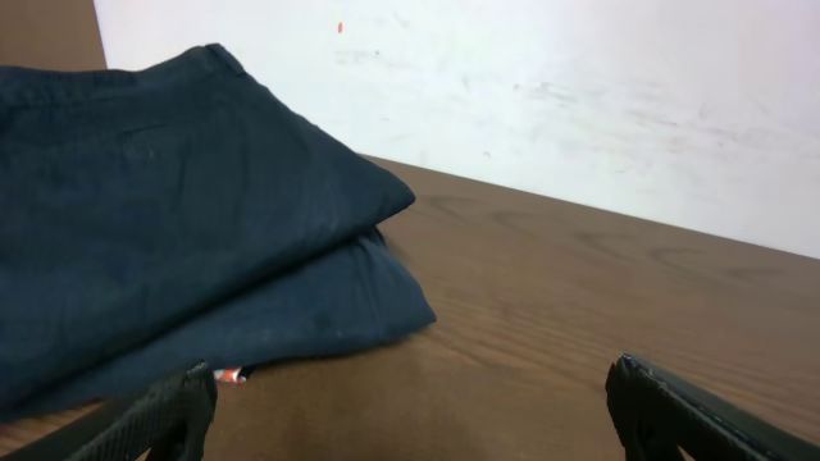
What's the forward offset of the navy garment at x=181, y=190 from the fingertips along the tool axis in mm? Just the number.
158
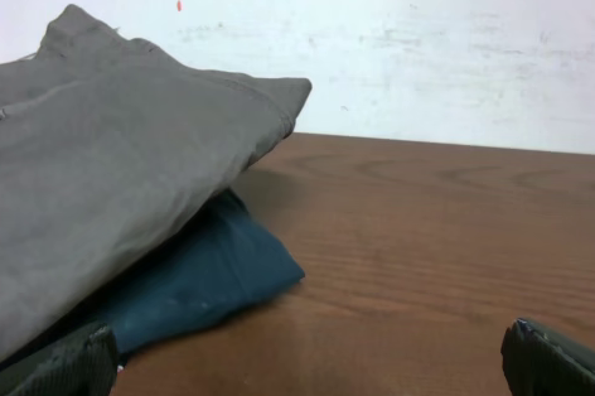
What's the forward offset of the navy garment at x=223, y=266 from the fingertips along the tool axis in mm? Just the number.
159
